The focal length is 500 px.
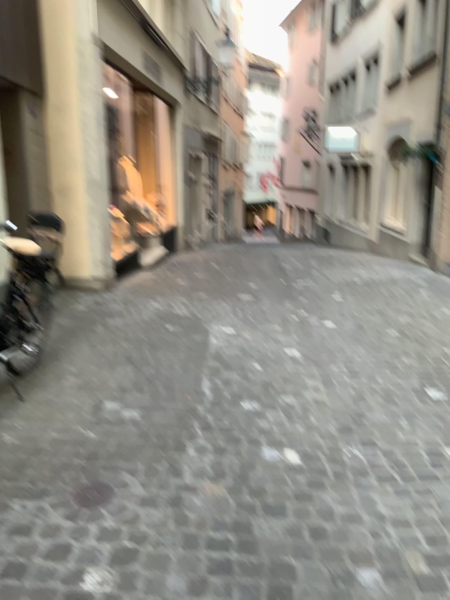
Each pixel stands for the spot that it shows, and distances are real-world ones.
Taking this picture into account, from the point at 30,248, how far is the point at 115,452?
1.40 metres

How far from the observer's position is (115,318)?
4801mm

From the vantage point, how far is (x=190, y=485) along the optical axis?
227 centimetres

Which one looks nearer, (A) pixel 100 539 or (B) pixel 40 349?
(A) pixel 100 539

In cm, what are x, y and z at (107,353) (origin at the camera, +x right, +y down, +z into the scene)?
(-91, 43, 387)

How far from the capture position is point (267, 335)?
4.55 m

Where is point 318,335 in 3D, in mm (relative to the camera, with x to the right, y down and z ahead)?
(847, 337, 4574)

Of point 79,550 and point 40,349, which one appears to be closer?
point 79,550

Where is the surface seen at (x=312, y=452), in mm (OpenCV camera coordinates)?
(443, 796, 2590)

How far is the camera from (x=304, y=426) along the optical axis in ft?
9.36

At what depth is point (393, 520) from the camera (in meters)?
2.10

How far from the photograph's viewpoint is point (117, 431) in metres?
2.72

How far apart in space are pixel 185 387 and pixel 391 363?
164 centimetres

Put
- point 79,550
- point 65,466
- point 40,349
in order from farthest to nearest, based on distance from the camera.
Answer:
point 40,349
point 65,466
point 79,550

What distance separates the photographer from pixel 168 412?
2949 millimetres

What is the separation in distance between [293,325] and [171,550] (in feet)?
10.5

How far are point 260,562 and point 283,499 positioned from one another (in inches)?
15.9

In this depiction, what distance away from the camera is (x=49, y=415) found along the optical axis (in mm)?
2873

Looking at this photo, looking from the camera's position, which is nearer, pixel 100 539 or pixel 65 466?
pixel 100 539

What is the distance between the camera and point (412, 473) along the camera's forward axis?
2418 millimetres

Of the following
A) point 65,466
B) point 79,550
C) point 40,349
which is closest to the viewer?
point 79,550

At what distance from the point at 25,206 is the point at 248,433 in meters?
2.28

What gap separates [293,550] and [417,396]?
1.72 meters
